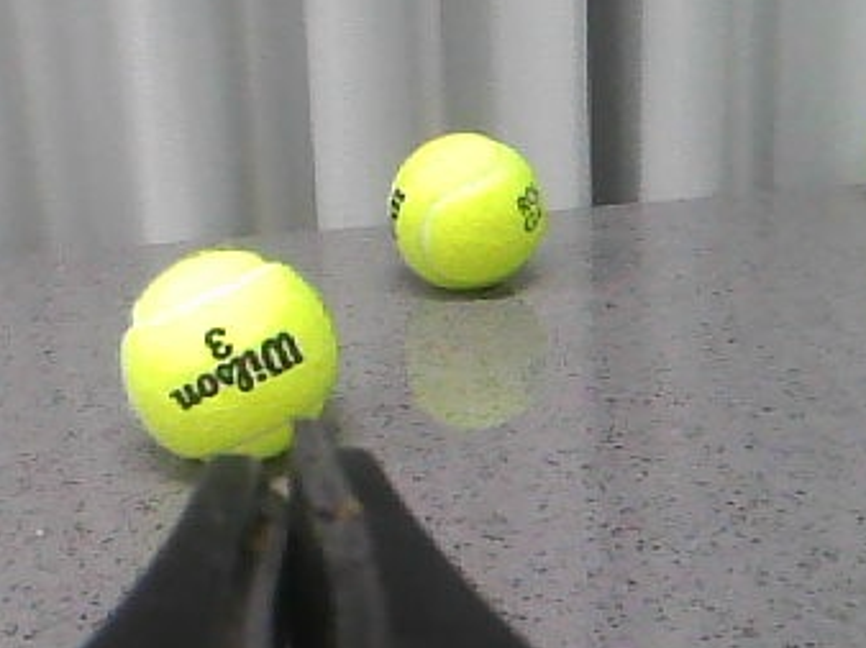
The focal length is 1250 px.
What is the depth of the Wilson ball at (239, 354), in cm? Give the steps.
True span ≈ 6.8 cm
Opposite edges: (121, 354), (339, 354)
Apparent span = 339 − 121 = 218 px
Depth = focal length × true span / apparent span = 1250 × 6.8 / 218 = 39.0 cm
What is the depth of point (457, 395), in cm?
44.2
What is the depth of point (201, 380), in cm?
37.2
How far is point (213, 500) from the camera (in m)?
0.109
